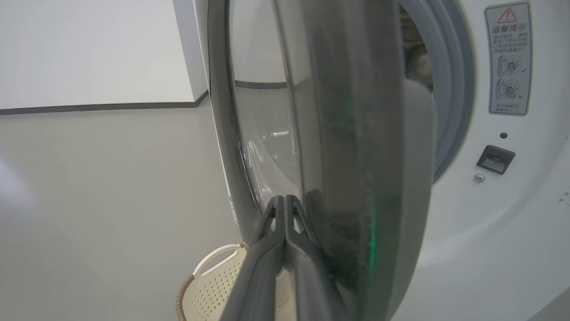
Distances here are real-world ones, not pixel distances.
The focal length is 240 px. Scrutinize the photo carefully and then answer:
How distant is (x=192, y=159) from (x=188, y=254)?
473 millimetres

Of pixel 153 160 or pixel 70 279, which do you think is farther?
pixel 153 160

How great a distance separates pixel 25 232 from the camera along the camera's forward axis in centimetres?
64.6

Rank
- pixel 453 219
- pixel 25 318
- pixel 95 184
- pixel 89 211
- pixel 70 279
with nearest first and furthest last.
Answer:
1. pixel 453 219
2. pixel 25 318
3. pixel 70 279
4. pixel 89 211
5. pixel 95 184

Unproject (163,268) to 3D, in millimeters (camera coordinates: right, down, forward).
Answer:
(-300, 268, 568)

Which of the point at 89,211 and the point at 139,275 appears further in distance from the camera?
the point at 89,211

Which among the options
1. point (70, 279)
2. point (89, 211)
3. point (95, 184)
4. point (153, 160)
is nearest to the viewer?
point (70, 279)

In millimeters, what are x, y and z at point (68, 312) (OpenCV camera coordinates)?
(-470, 330, 472)

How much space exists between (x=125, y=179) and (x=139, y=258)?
15.53 inches

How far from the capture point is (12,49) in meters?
1.339

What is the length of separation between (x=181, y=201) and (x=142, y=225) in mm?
134

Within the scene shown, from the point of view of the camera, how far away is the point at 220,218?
71.9 cm

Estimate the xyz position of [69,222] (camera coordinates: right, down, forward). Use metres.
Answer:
(-0.662, 0.192, 0.684)

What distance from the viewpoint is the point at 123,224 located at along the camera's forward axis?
682mm

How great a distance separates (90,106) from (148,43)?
25.24 inches

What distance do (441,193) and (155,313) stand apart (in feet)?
1.881

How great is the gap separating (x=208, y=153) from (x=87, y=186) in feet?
1.500

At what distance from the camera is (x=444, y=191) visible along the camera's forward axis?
0.733 ft

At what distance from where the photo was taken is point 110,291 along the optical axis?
518 mm

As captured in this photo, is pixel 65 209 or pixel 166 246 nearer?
pixel 166 246

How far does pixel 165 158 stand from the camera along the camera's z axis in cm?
98.8

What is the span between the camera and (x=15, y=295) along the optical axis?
49.0 cm

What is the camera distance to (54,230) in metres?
0.658
